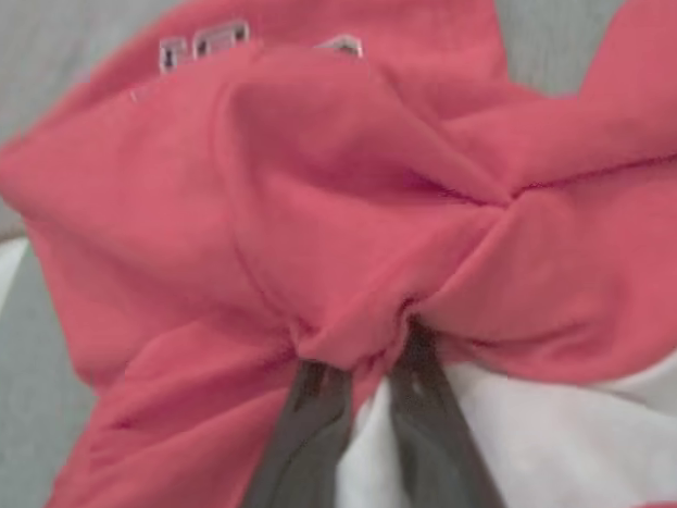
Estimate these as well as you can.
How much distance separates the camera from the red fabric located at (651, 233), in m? 0.110 m
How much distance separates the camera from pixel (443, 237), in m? 0.104 m
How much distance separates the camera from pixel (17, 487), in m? 0.150 m
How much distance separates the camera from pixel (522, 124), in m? 0.120 m
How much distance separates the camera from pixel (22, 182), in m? 0.139 m
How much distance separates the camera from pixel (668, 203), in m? 0.112 m
